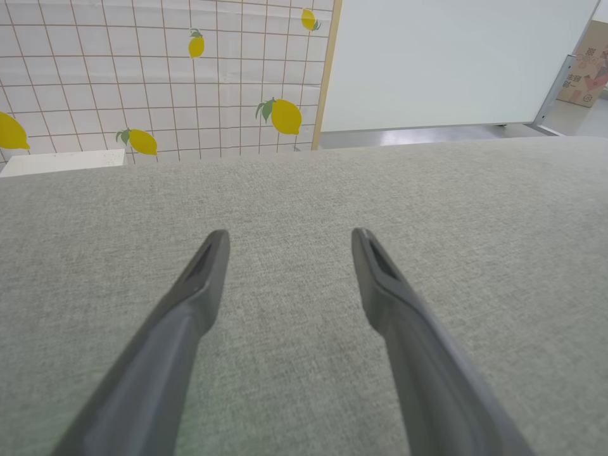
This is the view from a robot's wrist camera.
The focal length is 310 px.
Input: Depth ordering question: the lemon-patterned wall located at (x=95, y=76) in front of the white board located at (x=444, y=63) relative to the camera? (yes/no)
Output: yes
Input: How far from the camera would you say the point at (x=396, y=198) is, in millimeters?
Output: About 207 mm from the camera.
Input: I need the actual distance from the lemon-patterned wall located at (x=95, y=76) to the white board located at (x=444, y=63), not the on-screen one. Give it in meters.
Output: 1.036 m
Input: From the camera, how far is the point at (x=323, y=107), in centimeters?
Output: Roughly 76.7 cm.
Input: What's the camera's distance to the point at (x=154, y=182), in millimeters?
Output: The point at (x=154, y=182) sits about 193 mm away.
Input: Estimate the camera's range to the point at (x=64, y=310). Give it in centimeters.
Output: Roughly 10.8 cm.
